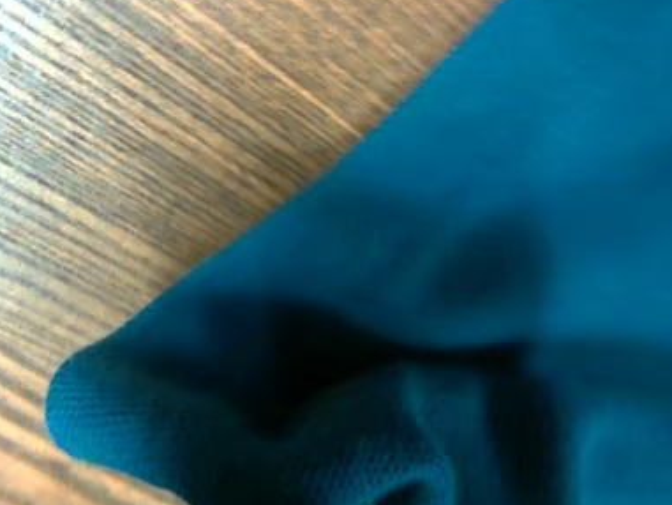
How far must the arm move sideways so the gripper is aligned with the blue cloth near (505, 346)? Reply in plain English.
The sideways correction needed to align the end effector with the blue cloth near (505, 346) is 4.4 centimeters right.

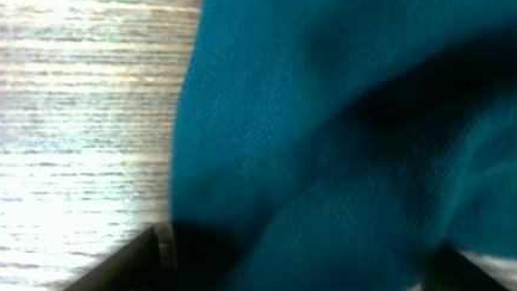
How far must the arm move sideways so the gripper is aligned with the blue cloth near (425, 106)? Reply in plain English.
The sideways correction needed to align the end effector with the blue cloth near (425, 106) is 3.4 centimeters right.

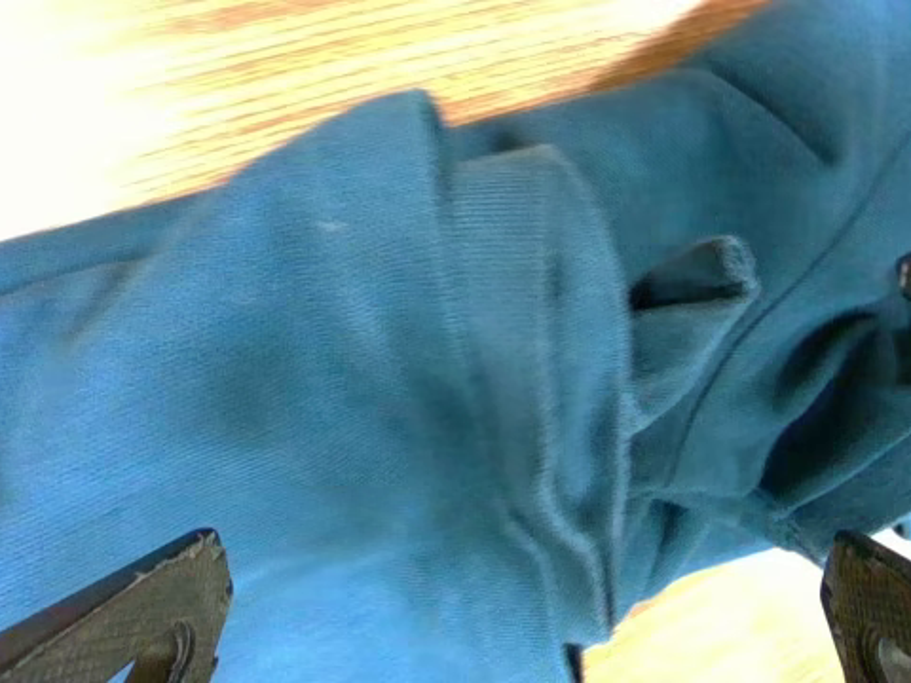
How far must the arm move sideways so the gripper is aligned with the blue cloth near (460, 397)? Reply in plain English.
The sideways correction needed to align the end effector with the blue cloth near (460, 397) is 1.5 centimeters left.

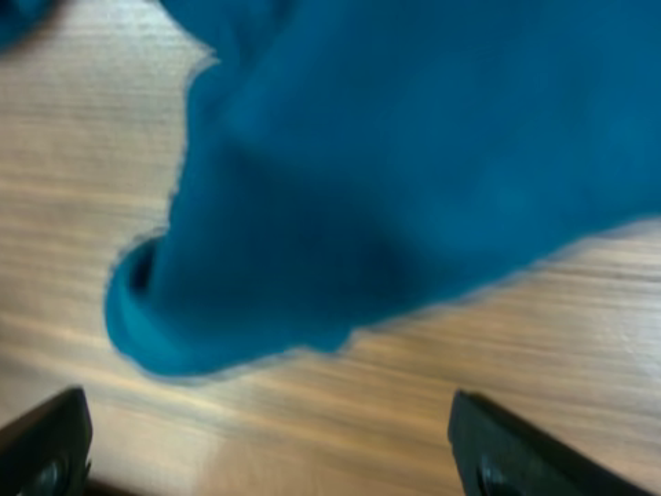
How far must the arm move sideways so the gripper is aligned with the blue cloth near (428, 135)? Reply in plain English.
The sideways correction needed to align the end effector with the blue cloth near (428, 135) is 3.4 centimeters right.

